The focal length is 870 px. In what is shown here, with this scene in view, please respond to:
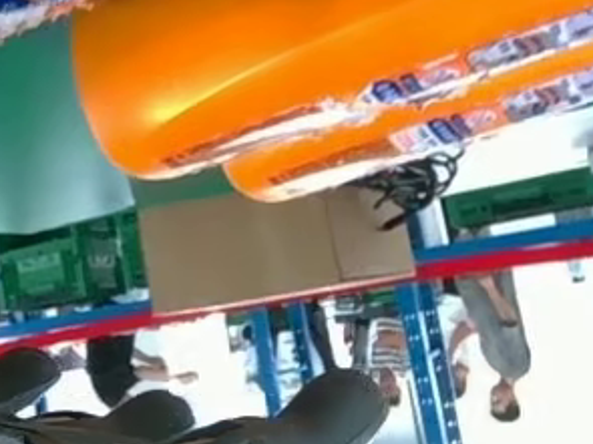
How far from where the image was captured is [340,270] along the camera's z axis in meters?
0.826

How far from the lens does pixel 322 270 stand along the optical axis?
827mm

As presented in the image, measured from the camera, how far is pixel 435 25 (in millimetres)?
259

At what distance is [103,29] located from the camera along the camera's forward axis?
280 millimetres

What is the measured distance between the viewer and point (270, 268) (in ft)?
2.779

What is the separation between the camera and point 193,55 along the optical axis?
0.273 metres

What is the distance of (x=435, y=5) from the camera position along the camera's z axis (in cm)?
25.5
